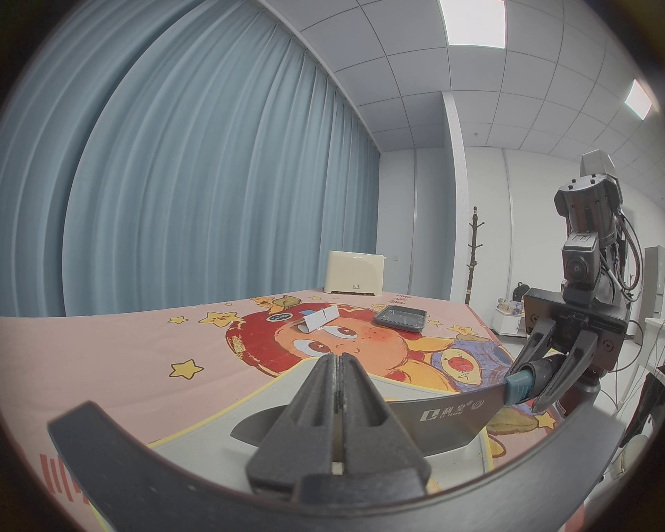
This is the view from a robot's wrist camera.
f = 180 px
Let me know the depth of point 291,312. ~40.0cm
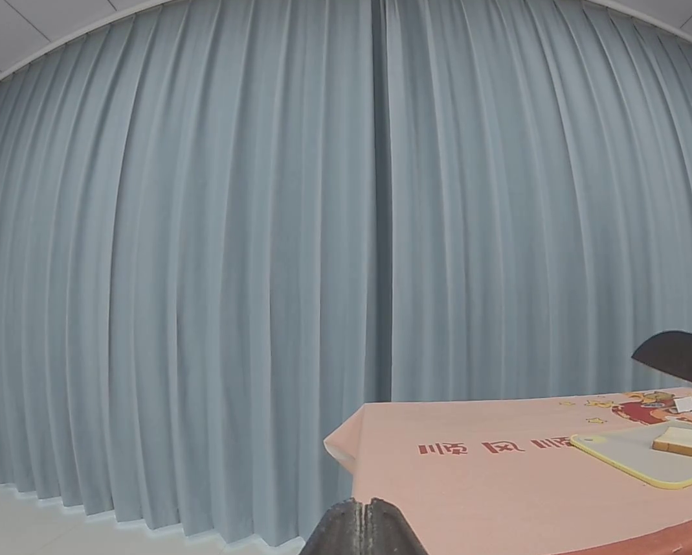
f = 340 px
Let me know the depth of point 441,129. ~132.3cm
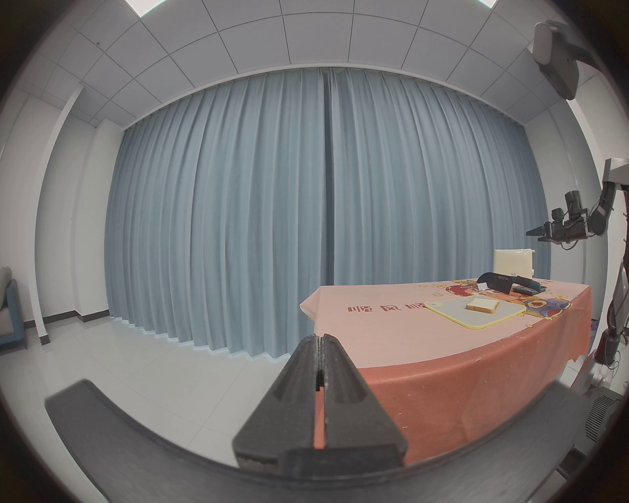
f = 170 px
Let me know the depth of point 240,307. ~129.7cm
